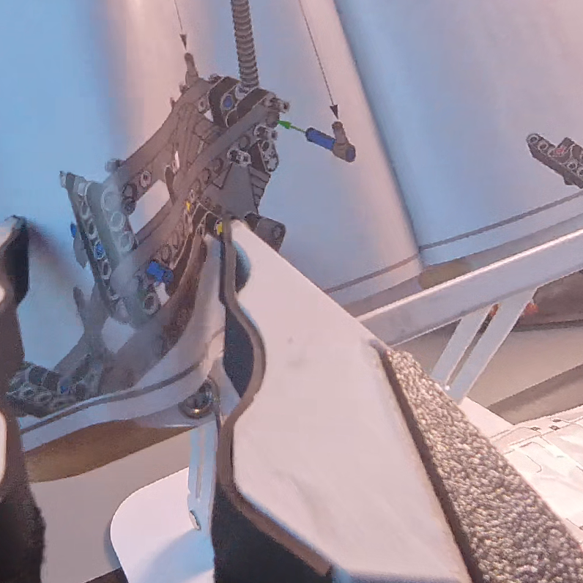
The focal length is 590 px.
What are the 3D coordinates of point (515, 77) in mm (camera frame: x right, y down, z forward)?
(62, -64, 199)

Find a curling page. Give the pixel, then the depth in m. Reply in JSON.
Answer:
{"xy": [118, 12], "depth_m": 0.122}

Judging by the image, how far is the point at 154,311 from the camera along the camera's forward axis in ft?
0.440

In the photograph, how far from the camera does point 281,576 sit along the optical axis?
71mm

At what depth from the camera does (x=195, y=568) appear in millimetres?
287

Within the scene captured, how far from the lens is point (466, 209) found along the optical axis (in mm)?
187

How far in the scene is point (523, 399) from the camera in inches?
15.80

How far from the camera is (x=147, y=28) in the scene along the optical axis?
0.425 ft

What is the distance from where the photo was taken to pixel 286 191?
0.515ft

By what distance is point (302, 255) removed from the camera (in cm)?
15.9
